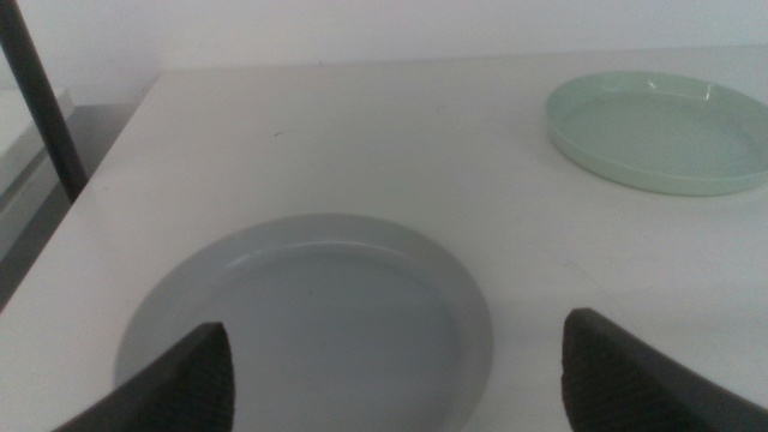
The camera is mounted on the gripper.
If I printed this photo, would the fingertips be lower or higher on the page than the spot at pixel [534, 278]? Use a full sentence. The fingertips are lower in the photo.
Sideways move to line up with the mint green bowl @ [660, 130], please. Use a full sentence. To be in line with the mint green bowl @ [660, 130], the fingertips should slide 23.8 cm to the right.
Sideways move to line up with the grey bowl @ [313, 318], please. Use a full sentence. To be in line with the grey bowl @ [313, 318], the fingertips should slide 4.2 cm to the left.
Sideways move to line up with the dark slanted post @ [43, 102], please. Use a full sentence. To be in line with the dark slanted post @ [43, 102], the fingertips should slide 25.0 cm to the left.
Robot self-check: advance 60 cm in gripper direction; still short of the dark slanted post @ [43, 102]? no
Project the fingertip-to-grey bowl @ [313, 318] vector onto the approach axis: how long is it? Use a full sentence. Ignoring sideways offset, the grey bowl @ [313, 318] is ahead of the fingertips along the approach axis by 16.1 cm.
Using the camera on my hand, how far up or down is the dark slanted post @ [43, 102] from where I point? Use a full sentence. To bring the jaws onto the dark slanted post @ [43, 102] vertically in the wrist view, the gripper should travel 0.8 cm up.
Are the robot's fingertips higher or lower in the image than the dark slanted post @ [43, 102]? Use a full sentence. The robot's fingertips are lower in the image.
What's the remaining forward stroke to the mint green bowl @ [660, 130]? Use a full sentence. Depth-wise, along the approach, the mint green bowl @ [660, 130] lies in front of the fingers by 37.1 cm.
